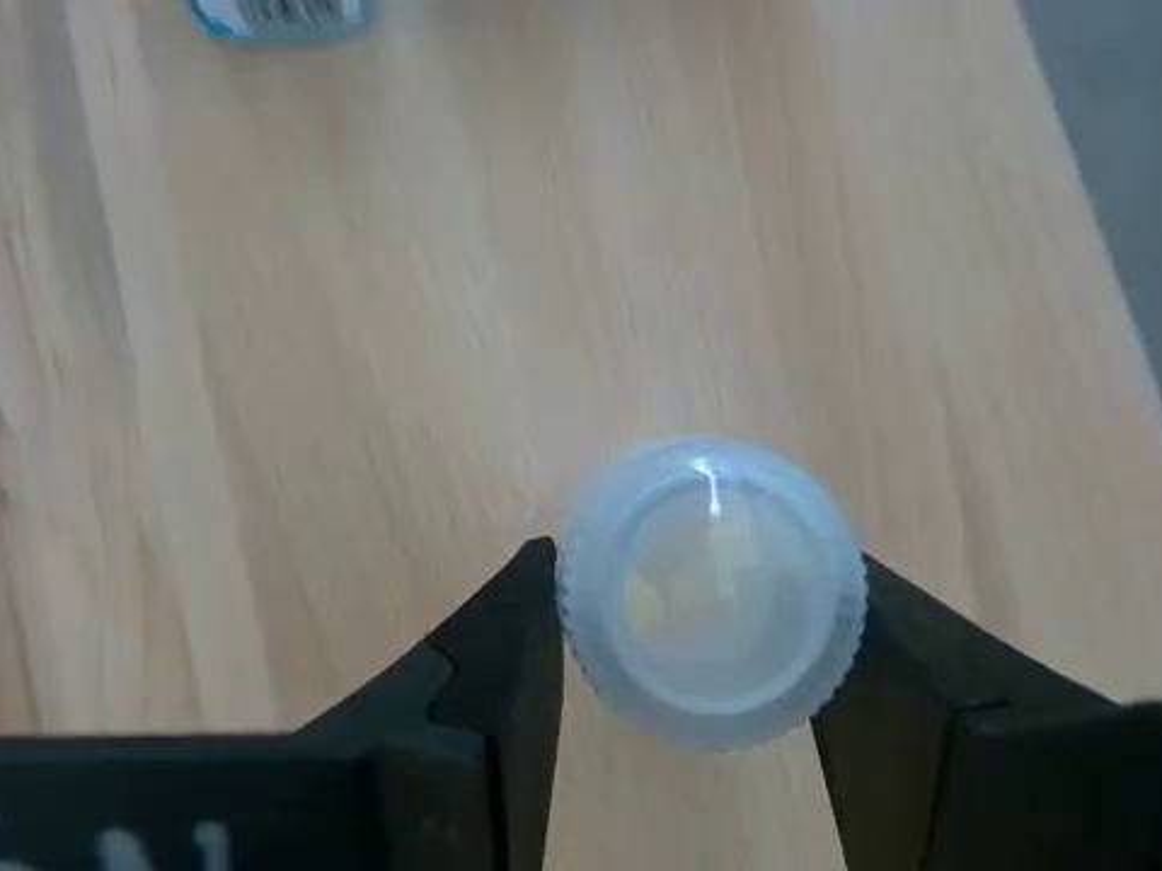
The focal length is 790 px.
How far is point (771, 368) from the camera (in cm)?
16.5
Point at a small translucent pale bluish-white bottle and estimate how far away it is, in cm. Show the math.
Location: (710, 569)
Opposite edges: (712, 439), (712, 748)
Span in the image = 748 - 439 = 309 px
Real span ~ 3.0 cm
Depth = focal length * real span / span in the image = 790 * 3.0 / 309 = 7.7 cm
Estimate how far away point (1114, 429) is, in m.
0.170
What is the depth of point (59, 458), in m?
0.289
